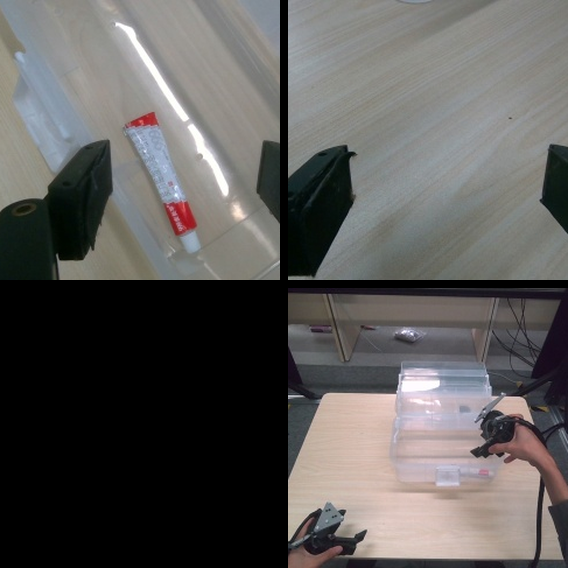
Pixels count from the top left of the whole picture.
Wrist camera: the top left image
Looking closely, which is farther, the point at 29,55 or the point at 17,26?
the point at 17,26

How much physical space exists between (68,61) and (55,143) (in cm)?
11.4

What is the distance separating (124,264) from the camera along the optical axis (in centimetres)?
22.7

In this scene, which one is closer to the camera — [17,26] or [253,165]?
[253,165]

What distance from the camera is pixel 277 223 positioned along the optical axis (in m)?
0.228

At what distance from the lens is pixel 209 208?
0.232 metres

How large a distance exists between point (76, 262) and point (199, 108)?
0.596 feet

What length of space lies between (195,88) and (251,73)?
6.1 cm

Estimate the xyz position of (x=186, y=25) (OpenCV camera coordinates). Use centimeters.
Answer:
(4.9, -12.2, 26.5)

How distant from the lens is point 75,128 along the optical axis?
0.149 meters

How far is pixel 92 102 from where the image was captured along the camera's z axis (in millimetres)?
254

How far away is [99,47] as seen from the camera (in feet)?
0.866

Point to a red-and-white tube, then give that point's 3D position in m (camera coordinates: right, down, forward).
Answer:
[161,175], at (0.019, 0.031, 0.221)

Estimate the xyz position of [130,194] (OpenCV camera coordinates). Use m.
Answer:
(-0.009, 0.050, 0.237)

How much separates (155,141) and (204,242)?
4.02 inches

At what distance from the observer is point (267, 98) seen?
24.8 centimetres

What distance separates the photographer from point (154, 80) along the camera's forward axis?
0.839 ft

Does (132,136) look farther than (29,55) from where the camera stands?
Yes
